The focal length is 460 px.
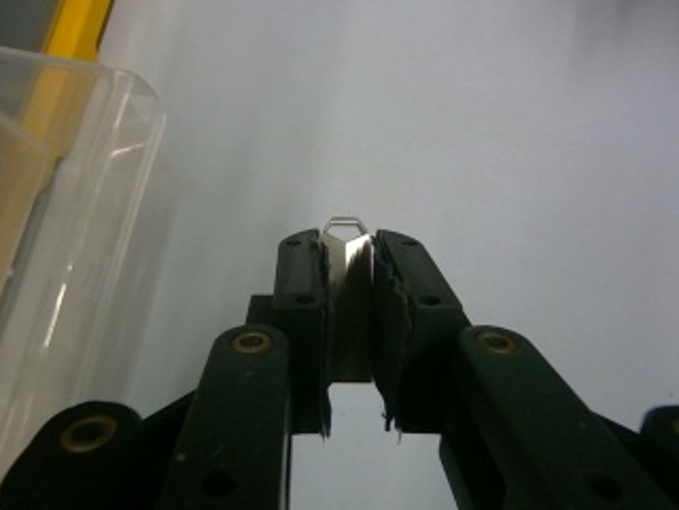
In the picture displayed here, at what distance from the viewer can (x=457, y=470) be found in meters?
0.074

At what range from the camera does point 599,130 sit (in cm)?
24.1

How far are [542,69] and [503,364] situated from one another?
227 mm

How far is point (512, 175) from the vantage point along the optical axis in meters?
0.234

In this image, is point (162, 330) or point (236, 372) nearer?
point (236, 372)

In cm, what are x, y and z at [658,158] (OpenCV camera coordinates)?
(15.7, -4.8, 23.9)

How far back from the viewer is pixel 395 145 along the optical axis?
9.27 inches

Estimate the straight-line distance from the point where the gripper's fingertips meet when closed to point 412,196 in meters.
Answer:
0.126

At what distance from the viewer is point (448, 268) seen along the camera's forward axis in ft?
0.730

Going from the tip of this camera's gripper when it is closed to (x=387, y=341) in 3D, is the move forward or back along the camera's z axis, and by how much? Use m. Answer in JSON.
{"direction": "back", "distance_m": 0.029}

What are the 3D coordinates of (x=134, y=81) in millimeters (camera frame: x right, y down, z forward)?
(-58, -49, 125)

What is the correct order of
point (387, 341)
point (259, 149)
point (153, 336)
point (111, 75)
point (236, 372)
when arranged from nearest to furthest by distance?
point (236, 372), point (387, 341), point (111, 75), point (153, 336), point (259, 149)

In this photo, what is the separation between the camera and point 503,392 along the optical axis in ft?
0.205

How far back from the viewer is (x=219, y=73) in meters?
0.242

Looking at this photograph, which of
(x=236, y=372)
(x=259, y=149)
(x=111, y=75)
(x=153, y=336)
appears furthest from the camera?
(x=259, y=149)

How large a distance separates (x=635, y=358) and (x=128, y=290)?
0.236 meters

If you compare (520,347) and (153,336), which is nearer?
(520,347)

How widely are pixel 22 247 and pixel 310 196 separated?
141 millimetres

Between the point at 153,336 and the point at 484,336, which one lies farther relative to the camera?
the point at 153,336

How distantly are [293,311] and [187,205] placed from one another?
0.167 metres

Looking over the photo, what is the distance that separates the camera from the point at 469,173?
23.4 cm

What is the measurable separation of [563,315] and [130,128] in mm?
197

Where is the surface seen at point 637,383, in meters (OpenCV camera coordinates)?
(0.132, 0.057, 0.215)

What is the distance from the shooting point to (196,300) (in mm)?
214

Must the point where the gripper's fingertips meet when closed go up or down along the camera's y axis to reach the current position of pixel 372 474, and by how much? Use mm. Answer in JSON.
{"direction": "down", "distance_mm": 88}

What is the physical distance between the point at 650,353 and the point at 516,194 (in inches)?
3.64

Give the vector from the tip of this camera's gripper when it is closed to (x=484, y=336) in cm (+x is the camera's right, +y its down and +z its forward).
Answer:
(2.2, 0.5, -3.9)
